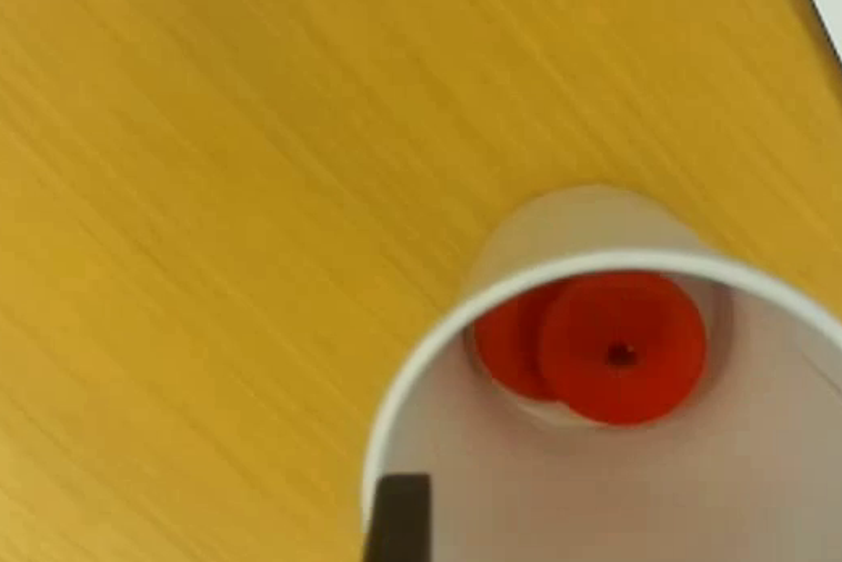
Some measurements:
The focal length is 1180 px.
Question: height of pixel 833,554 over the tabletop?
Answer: 95 millimetres.

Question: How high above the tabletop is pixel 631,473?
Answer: 33 millimetres.

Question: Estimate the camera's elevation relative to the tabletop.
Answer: 276 millimetres.

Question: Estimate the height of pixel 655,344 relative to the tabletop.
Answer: 35 millimetres.

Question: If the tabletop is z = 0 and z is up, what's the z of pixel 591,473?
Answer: 31 millimetres.

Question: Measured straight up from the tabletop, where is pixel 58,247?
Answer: 0 millimetres.

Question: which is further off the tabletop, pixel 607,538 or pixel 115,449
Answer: Pixel 607,538.

